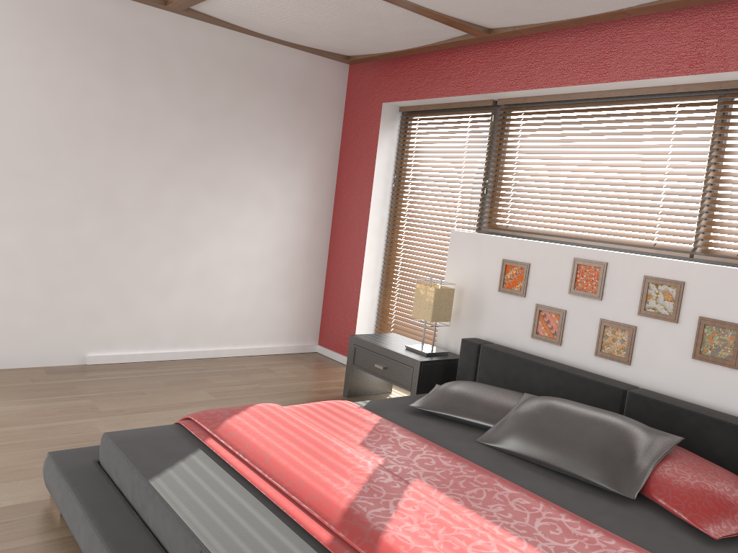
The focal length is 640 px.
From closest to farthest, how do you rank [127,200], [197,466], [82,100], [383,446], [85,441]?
[197,466] → [383,446] → [85,441] → [82,100] → [127,200]

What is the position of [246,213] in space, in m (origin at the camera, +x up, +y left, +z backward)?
(0.49, 0.95, -4.93)

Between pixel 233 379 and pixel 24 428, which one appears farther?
pixel 233 379

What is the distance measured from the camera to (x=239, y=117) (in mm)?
4771

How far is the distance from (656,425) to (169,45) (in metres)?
3.80

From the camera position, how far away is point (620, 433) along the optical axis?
252 centimetres

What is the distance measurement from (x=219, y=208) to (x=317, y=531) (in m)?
3.34

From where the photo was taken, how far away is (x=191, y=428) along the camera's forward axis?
2531mm

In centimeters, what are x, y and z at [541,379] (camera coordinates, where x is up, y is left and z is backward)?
(-55, -92, -340)

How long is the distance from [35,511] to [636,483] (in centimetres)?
225

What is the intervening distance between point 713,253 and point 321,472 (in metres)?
2.26

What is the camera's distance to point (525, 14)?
3.27 metres

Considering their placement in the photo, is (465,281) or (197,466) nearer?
(197,466)

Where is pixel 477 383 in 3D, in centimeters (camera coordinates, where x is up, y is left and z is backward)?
(-54, -55, -323)

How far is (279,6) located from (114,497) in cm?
270

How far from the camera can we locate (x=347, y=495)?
2.02 meters

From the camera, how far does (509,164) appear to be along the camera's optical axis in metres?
4.18

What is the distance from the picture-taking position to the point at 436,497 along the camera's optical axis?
2149mm

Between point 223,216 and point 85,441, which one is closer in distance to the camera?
point 85,441

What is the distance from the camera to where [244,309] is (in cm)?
505

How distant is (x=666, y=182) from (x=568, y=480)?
1.80 metres

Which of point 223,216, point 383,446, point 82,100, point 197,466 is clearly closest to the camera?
point 197,466

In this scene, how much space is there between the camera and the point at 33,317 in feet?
13.5
